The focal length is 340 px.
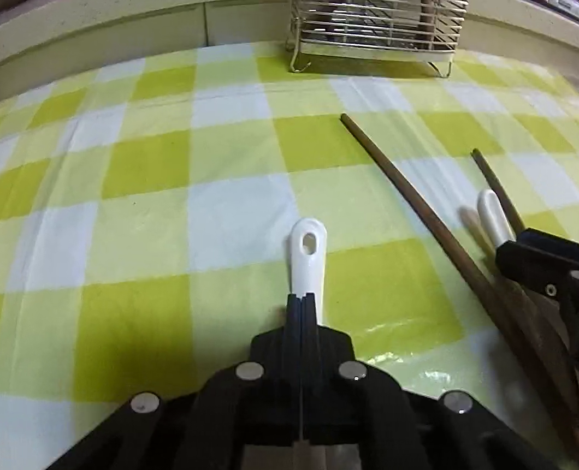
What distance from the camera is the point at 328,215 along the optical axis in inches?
6.79

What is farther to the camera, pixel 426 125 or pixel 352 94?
pixel 352 94

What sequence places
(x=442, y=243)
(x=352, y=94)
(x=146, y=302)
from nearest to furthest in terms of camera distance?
1. (x=146, y=302)
2. (x=442, y=243)
3. (x=352, y=94)

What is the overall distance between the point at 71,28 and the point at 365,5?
0.930ft

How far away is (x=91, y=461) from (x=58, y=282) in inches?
4.81

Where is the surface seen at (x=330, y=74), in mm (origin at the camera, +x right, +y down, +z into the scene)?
(36, -142, 274)

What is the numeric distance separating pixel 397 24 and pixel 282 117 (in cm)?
13.9

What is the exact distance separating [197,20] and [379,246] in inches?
11.89

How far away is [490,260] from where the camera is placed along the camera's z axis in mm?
156

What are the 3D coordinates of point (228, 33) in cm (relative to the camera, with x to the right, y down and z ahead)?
(-6.7, -21.6, 31.2)

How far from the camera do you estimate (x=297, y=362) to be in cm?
9.0

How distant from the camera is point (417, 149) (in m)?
0.210

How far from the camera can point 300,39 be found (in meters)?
0.249

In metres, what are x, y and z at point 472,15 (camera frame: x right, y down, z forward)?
(0.226, -0.273, 0.308)

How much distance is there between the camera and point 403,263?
0.508ft

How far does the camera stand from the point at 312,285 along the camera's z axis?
5.58 inches

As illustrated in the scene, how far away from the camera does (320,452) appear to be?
10.2 cm

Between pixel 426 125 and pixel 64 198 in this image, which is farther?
pixel 426 125

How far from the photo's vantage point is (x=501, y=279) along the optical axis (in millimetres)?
147

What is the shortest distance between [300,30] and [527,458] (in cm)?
30.0

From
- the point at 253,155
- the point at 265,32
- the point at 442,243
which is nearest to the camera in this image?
the point at 442,243

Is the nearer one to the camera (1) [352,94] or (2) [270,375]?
(2) [270,375]

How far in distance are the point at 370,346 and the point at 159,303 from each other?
0.303 feet
